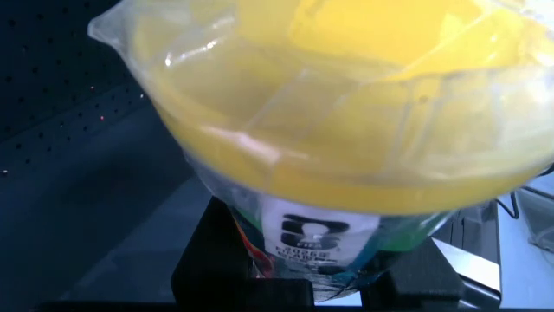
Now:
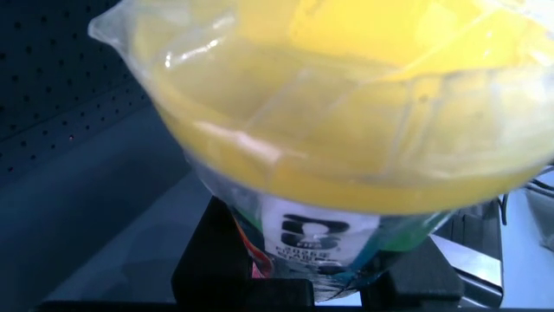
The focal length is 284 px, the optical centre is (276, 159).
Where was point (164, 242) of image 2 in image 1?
[168, 249]
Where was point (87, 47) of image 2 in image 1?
[86, 45]
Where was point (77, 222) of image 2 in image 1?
[77, 229]
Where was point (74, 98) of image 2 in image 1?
[72, 98]
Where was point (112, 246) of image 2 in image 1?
[114, 254]
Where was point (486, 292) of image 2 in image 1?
[481, 294]
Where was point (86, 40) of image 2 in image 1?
[85, 39]
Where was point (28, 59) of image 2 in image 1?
[24, 58]
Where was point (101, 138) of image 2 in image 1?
[99, 139]
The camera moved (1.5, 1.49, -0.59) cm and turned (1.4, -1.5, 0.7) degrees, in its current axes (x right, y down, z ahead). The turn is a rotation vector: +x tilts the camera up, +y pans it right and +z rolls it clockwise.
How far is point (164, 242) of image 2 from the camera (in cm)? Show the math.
In image 1: (168, 249)
Lens distortion: small
Without the rotation = (168, 249) rotated by (-1.4, 1.5, -0.7) degrees = (177, 257)
Shift in y = 257 − 242 = 15 px
Pixels from centre = 257 − 159 = 98 px
Depth = (focal length × move down − pixels from centre × move ahead) / shift = (284 × 1.49 − 98 × (-0.59)) / 15 = (423.16 − (-57.82)) / 15 = 480.98 / 15 = 32.1 cm
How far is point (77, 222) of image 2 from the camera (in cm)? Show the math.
In image 1: (77, 229)
Lens distortion: small
Without the rotation = (77, 229) rotated by (-1.4, 1.5, -0.7) degrees = (88, 237)
Shift in y = 237 − 222 = 15 px
Pixels from centre = 237 − 159 = 78 px
Depth = (focal length × move down − pixels from centre × move ahead) / shift = (284 × 1.49 − 78 × (-0.59)) / 15 = (423.16 − (-46.02)) / 15 = 469.18 / 15 = 31.3 cm
